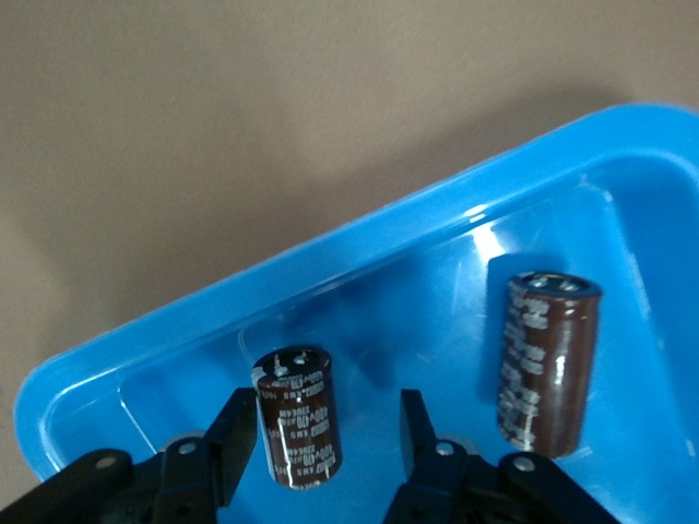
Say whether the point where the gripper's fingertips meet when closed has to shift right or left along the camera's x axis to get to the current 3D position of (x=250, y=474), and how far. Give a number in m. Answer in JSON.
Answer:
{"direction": "left", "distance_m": 0.036}

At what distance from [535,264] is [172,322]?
0.13m

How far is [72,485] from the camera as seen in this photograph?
0.322ft

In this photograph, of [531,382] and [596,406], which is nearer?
[531,382]

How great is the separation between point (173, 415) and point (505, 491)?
0.467 ft

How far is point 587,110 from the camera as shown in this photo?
0.15m

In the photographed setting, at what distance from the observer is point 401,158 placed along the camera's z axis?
0.15m

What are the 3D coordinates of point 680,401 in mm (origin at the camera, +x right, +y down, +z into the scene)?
(132, 54, 169)

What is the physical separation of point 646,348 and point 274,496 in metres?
0.17

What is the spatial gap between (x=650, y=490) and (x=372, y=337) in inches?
5.52

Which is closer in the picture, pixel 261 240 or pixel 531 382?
pixel 531 382

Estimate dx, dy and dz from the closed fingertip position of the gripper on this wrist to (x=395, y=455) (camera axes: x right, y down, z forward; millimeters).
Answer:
(29, 21, 22)

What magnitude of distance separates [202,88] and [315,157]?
0.05 metres

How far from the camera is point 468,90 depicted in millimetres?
148

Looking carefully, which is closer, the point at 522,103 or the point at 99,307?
the point at 522,103

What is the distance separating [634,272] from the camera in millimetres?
158

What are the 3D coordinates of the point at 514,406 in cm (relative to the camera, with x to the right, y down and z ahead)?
(5.9, 5.1, 15.3)

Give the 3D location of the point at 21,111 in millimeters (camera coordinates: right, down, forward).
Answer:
(-124, -58, 158)

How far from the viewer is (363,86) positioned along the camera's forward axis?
0.15 meters

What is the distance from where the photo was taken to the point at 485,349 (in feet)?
0.56

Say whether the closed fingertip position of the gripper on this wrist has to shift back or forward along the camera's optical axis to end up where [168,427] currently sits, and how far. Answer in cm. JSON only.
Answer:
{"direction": "forward", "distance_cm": 2.3}

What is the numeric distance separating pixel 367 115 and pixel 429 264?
0.195ft

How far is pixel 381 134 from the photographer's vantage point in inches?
6.04

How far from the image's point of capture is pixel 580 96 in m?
0.15

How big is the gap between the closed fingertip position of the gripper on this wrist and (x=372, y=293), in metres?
0.06
